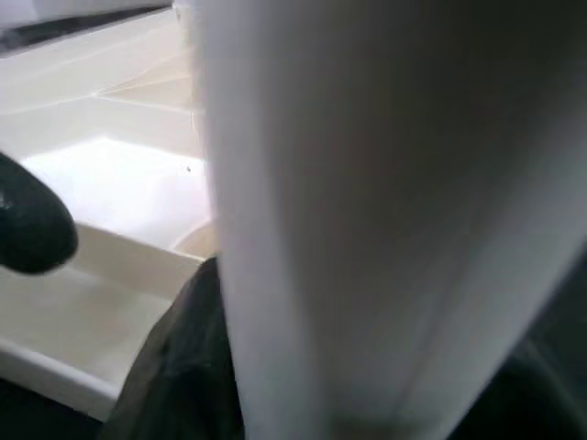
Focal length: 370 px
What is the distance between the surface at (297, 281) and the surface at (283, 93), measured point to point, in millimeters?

27 millimeters

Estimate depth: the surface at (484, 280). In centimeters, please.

5.6 centimeters

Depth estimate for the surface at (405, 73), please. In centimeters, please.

4.2 centimeters

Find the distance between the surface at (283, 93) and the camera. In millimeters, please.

47 millimeters

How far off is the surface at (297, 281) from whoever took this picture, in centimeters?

5.6 centimeters

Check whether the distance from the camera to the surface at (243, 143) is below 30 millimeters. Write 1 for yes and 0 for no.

0

